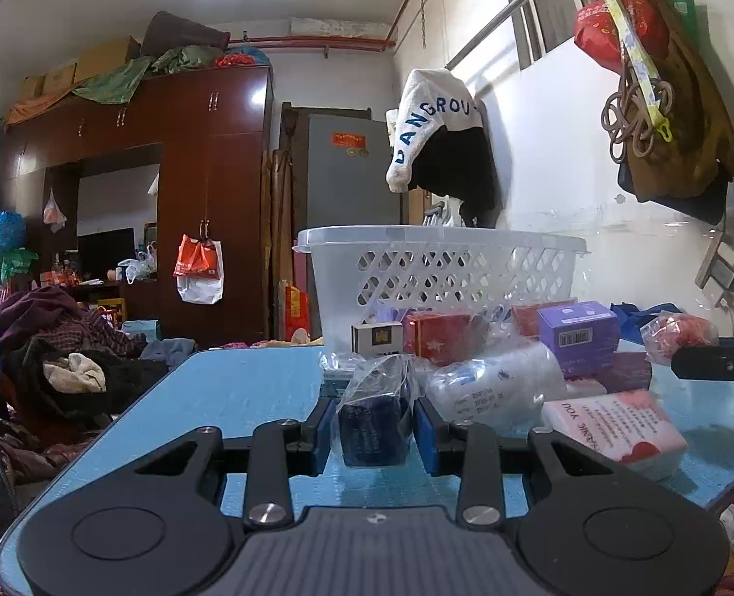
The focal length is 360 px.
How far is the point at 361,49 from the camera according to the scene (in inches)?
108.87

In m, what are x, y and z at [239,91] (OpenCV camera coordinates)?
(-0.928, -1.517, 2.219)

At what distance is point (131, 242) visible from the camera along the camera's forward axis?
2.41 m

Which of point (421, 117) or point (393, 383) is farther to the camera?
point (421, 117)

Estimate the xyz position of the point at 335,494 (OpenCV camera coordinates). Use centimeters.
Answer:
(-1.5, 9.3, 15.4)

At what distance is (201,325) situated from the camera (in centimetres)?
234.1

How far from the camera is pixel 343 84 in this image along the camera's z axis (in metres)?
2.83

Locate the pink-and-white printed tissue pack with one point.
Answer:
(616, 426)

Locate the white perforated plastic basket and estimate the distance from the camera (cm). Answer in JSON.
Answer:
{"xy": [442, 276], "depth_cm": 29.7}

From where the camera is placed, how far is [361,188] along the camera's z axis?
2802 mm

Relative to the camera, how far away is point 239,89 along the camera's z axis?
2217mm

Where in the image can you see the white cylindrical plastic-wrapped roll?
(495, 385)

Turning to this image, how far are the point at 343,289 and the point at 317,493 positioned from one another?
6.76 inches

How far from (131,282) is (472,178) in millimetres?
2310

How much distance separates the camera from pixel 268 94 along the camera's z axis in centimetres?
239.6

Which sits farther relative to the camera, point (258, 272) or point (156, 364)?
point (258, 272)

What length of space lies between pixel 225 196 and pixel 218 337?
38.63 inches

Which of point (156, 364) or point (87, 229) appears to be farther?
point (87, 229)

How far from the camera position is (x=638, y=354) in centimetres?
23.3

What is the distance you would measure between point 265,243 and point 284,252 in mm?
229
